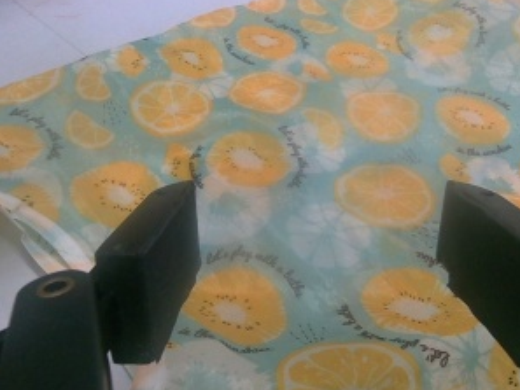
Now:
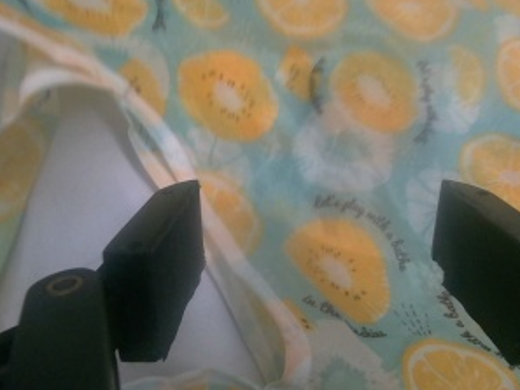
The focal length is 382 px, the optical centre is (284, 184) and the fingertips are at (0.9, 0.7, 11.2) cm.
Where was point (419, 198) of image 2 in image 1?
[301, 230]
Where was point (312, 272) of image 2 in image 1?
[203, 316]
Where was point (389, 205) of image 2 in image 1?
[274, 243]
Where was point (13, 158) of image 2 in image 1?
out of view
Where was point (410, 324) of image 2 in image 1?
[304, 338]
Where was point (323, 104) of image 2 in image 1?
[202, 179]
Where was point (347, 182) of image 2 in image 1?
[232, 234]
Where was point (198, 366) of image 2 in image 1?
out of view
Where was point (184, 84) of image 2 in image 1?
[77, 193]
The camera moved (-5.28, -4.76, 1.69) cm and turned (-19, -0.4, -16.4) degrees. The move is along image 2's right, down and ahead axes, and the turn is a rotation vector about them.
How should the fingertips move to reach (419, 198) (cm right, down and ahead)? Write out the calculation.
Match in image 1: (301, 230)
Lens distortion: small
With the camera's turn undone = (301, 230) rotated by (19, 0.4, 16.4) degrees = (308, 107)
Disparity in x = 308 − 419 = -111 px
Pixels from centre = 308 − 284 = 24 px
Depth = (focal length × move right − pixels from centre × move ahead) / disparity = (382 × (-5.28) − 24 × 1.69) / (-111) = (-2016.96 − 40.56) / (-111) = -2057.52 / (-111) = 18.5 cm
Right of the camera = (x − centre x) × depth / focal length = (419 − 284) × 18.5 / 382 = 6.5 cm
Down from the camera = (y − centre y) × depth / focal length = (198 − 184) × 18.5 / 382 = 0.7 cm
Offset = (right, down, depth) − fingertips = (6.5, 0.7, 18.5) − (0.9, 0.7, 11.2) = (5.6, 0.0, 7.3) cm
Between the fingers? no
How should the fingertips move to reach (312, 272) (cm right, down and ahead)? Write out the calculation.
Match in image 1: (203, 316)
Lens distortion: small
With the camera's turn undone = (203, 316) rotated by (19, 0.4, 16.4) degrees = (195, 160)
Disparity in x = 195 − 312 = -117 px
Pixels from centre = 195 − 284 = -89 px
Depth = (focal length × move right − pixels from centre × move ahead) / disparity = (382 × (-5.28) − (-89) × 1.69) / (-117) = (-2016.96 − (-150.41)) / (-117) = -1866.55 / (-117) = 16.0 cm
Right of the camera = (x − centre x) × depth / focal length = (312 − 284) × 16.0 / 382 = 1.2 cm
Down from the camera = (y − centre y) × depth / focal length = (272 − 184) × 16.0 / 382 = 3.7 cm
Offset = (right, down, depth) − fingertips = (1.2, 3.7, 16.0) − (0.9, 0.7, 11.2) = (0.3, 3.0, 4.8) cm
Between the fingers? no
